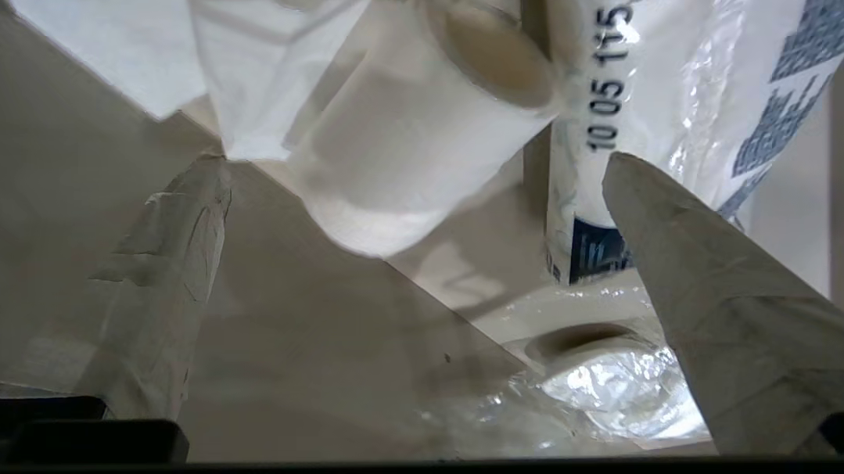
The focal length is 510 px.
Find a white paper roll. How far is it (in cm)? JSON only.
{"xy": [443, 103], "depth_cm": 16.2}
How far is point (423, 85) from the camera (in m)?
0.162
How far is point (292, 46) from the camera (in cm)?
16.8
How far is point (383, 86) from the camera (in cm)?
17.2
